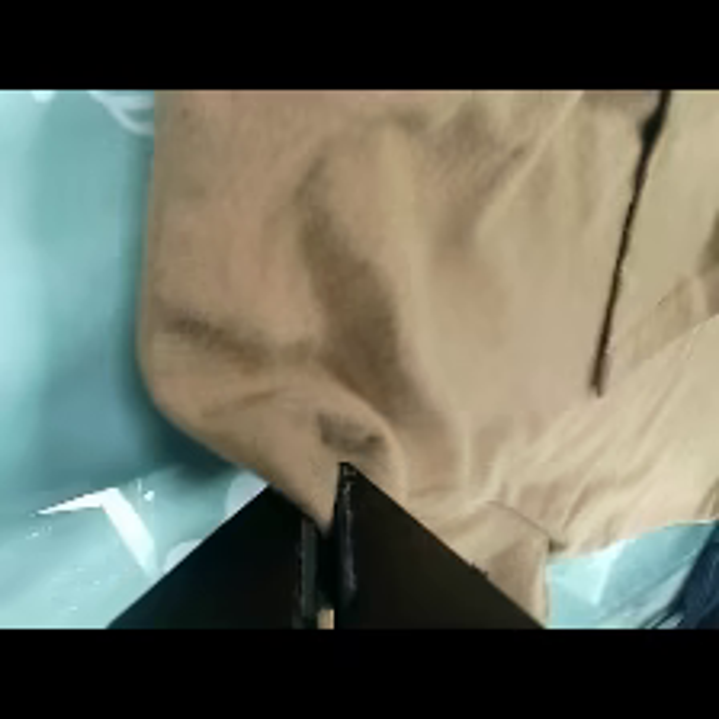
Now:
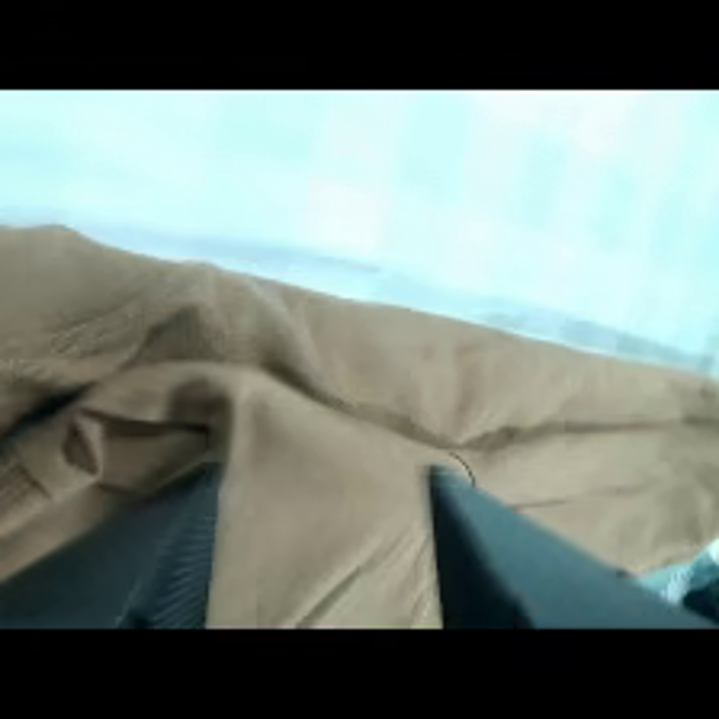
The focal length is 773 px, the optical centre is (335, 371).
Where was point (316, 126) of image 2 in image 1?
out of view
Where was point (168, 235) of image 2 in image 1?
out of view
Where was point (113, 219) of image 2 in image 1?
out of view
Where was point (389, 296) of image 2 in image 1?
out of view
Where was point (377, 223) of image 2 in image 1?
out of view
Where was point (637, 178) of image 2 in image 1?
out of view
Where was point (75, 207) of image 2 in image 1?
out of view
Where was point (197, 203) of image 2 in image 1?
out of view
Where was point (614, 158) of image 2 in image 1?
out of view
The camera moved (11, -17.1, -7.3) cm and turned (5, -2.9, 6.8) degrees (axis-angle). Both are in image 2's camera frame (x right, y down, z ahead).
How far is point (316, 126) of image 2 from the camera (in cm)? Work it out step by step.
Same point in image 1: out of view, so can't triangulate
Depth by eye: about 23.8 cm
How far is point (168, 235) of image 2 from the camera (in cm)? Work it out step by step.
Same point in image 1: out of view, so can't triangulate
Depth by eye: about 21.2 cm
